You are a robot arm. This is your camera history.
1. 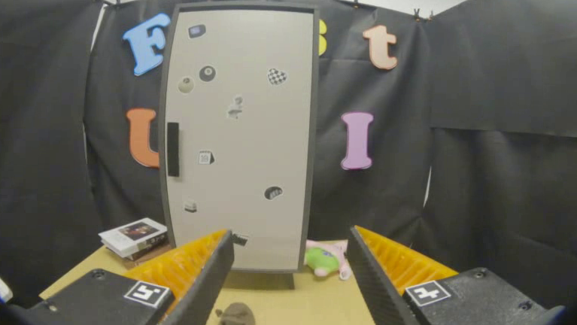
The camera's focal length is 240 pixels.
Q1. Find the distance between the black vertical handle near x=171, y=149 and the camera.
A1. 17.6 inches

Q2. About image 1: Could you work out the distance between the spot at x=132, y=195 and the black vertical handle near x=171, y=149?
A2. 37.0 inches

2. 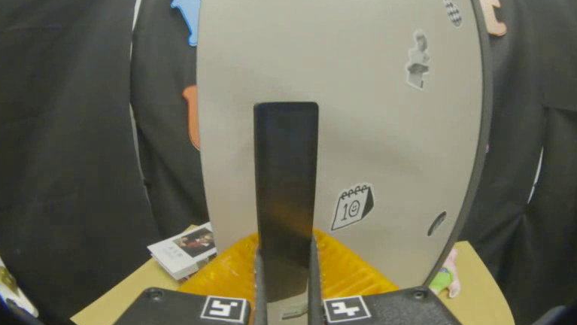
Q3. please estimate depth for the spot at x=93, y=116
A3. 27.1 inches

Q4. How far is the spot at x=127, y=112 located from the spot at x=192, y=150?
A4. 14.1 inches

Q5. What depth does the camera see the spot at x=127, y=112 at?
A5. 33.0 inches

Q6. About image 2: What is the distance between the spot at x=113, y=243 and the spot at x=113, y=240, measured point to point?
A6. 0.7 inches

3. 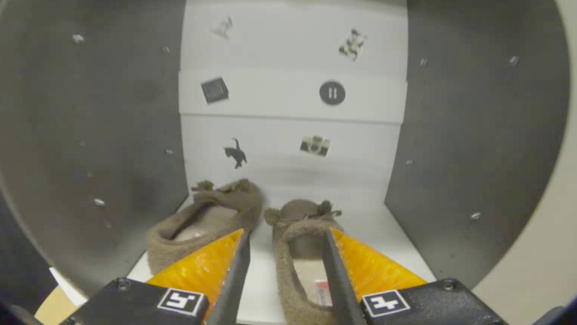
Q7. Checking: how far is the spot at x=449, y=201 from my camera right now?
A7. 8.9 inches

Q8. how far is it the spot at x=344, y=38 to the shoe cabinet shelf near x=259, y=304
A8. 16.0 inches

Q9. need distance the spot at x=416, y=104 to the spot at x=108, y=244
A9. 17.1 inches

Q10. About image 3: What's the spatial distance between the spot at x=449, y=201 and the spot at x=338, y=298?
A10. 8.2 inches

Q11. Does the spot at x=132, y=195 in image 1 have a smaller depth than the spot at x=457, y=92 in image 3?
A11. no

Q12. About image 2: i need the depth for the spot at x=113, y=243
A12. 31.8 inches

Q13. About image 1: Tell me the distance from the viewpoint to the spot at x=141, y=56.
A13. 38.3 inches

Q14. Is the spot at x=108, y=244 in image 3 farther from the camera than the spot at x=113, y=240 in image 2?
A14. no

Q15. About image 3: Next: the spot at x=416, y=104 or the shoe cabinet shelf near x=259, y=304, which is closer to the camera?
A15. the shoe cabinet shelf near x=259, y=304

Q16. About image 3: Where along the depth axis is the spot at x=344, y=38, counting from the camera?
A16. 12.3 inches

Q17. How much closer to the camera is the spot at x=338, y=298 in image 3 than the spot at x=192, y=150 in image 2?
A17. 32.4 inches

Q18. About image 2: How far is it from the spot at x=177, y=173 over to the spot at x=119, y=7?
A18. 35.4 inches

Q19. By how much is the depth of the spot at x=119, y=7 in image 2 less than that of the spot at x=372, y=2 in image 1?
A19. 15.5 inches

